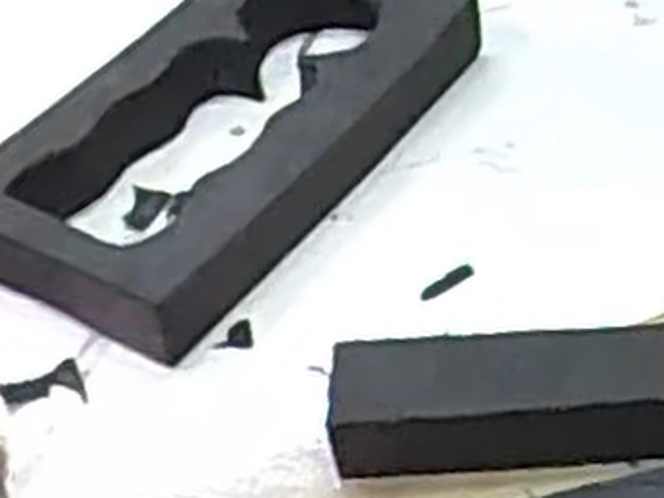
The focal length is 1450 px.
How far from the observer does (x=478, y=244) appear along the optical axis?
1.239ft

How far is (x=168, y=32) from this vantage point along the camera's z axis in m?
0.430

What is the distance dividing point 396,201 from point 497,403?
10.2cm

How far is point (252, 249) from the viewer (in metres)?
0.370

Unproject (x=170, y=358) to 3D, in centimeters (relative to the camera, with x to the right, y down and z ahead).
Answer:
(-4.0, 2.7, 36.6)

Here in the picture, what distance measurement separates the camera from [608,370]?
1.012 feet

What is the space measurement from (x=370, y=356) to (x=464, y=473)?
0.033 meters

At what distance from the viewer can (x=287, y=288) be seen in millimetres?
374

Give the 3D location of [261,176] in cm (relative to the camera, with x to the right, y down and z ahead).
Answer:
(-1.8, -1.9, 37.5)

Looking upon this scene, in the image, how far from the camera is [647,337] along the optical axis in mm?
314

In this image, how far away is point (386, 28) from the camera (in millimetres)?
420

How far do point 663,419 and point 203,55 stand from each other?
0.189 m

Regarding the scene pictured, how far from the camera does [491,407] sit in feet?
1.003

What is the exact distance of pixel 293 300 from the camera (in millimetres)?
372

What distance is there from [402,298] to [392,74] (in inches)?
2.63

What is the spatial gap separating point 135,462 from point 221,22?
143 millimetres

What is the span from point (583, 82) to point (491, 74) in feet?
0.094

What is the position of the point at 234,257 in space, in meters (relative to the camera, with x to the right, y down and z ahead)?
(-0.024, 0.002, 0.367)
